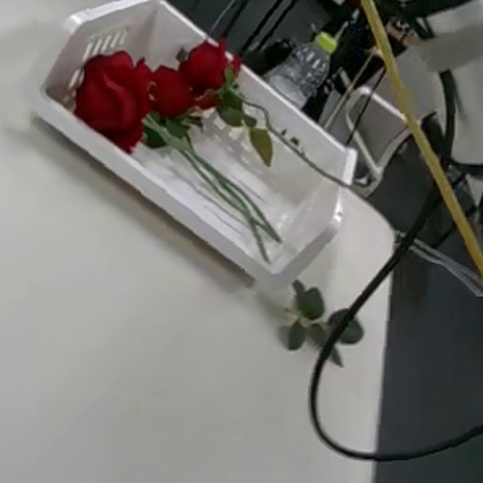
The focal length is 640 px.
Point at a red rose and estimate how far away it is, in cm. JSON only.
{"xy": [115, 99], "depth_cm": 69.1}
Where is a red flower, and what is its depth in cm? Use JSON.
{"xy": [205, 70], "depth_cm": 82.4}
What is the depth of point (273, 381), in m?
0.646
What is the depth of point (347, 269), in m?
0.915
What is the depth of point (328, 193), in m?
0.825
